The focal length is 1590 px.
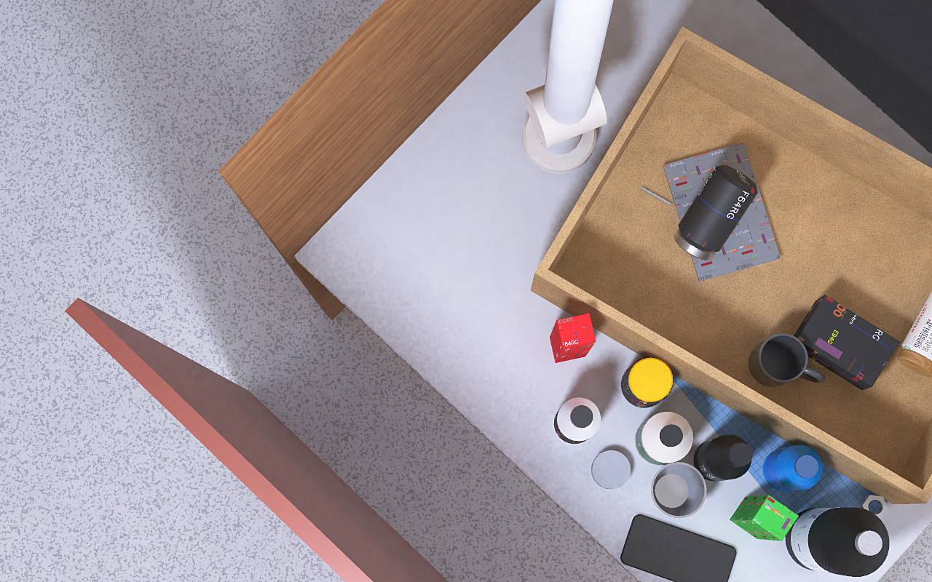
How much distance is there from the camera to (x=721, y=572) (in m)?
2.24

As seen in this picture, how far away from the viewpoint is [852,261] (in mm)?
2303

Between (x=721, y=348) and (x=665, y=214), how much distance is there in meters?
0.21

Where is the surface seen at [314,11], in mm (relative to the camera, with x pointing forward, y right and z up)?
(3098, -297, 547)

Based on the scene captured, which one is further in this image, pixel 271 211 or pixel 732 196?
pixel 732 196

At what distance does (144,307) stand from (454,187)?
3.055ft

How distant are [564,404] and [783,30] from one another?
0.67 metres

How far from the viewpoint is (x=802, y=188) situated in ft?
7.61

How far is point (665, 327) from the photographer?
2.29 m

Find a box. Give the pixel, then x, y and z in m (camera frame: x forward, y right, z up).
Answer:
(764, 517), at (2.070, 0.389, -0.296)

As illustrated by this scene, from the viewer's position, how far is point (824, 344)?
2.22 m

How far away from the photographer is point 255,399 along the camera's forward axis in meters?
2.93

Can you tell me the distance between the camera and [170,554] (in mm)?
2952

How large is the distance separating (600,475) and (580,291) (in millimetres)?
284

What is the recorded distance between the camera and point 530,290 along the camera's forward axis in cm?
230.3

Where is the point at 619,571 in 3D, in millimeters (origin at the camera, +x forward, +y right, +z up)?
(2943, 286, -521)

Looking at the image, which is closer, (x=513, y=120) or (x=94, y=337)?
(x=94, y=337)

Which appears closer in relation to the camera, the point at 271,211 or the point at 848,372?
the point at 271,211
